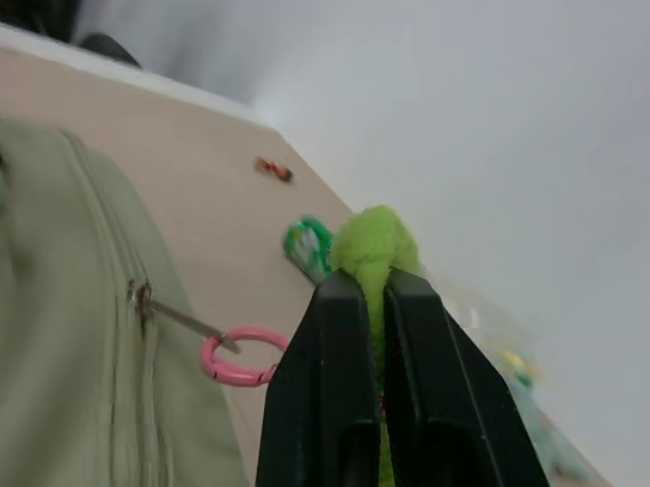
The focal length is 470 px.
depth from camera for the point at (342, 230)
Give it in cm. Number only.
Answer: 9.7
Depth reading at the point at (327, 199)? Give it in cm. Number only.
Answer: 78.3
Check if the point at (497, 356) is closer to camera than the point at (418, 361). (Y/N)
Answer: N.
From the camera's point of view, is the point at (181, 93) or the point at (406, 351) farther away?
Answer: point at (181, 93)
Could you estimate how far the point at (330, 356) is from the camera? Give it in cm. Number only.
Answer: 6.7
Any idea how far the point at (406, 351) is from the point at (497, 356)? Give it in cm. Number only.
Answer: 44.1
